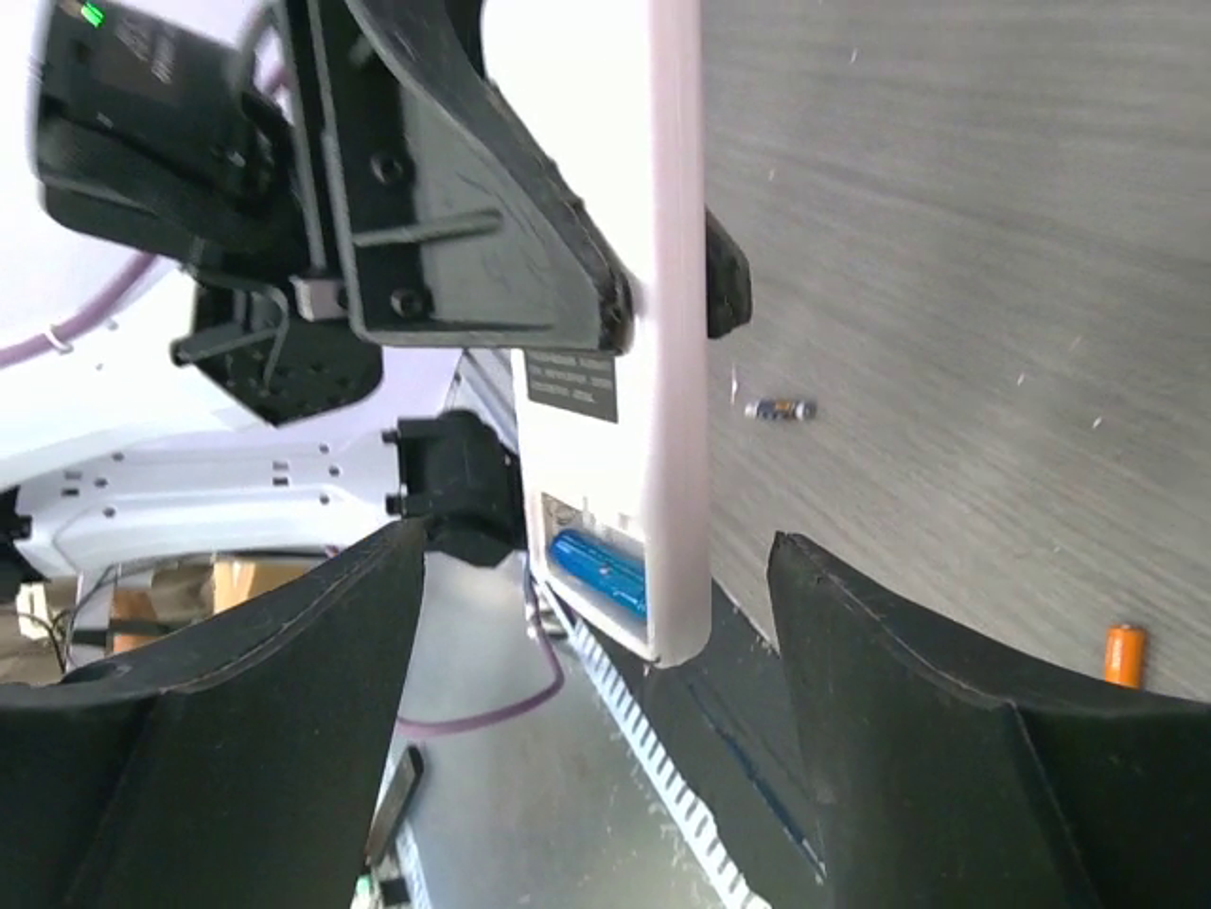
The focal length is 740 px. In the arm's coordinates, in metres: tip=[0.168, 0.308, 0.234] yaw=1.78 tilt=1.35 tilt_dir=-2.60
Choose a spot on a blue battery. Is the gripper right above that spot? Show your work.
Blue battery: pixel (600, 570)
Going straight down, the gripper lands at: (611, 545)
Offset right in the picture ≈ -0.008 m
Offset up in the picture ≈ -0.004 m
Picture right, in the arm's axes = (cos(yaw), sin(yaw)) = (cos(1.78), sin(1.78)) = (-0.208, 0.978)
Picture up, in the arm's axes = (-sin(yaw), cos(yaw)) = (-0.978, -0.208)
Move = offset right · picture right + offset up · picture up = -0.008 · (-0.208, 0.978) + (-0.004) · (-0.978, -0.208) = (0.006, -0.007) m
Goal = tip + move = (0.168, 0.308) + (0.006, -0.007) = (0.174, 0.301) m
Distance to move = √(0.006² + (-0.007)²) = 0.009 m
Lined up (within 0.02 m)? 0.009 < 0.02, so yes
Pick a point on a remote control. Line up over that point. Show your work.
Remote control: pixel (674, 417)
Going straight down, the gripper lands at: (611, 545)
Offset right in the picture ≈ 0.029 m
Offset up in the picture ≈ 0.017 m
Picture right, in the arm's axes = (cos(yaw), sin(yaw)) = (cos(1.78), sin(1.78)) = (-0.208, 0.978)
Picture up, in the arm's axes = (-sin(yaw), cos(yaw)) = (-0.978, -0.208)
Move = offset right · picture right + offset up · picture up = 0.029 · (-0.208, 0.978) + 0.017 · (-0.978, -0.208) = (-0.023, 0.025) m
Goal = tip + move = (0.168, 0.308) + (-0.023, 0.025) = (0.145, 0.333) m
Distance to move = √((-0.023)² + 0.025²) = 0.034 m
Lined up to begin with (within 0.02 m)? 0.034 ≥ 0.02, so no
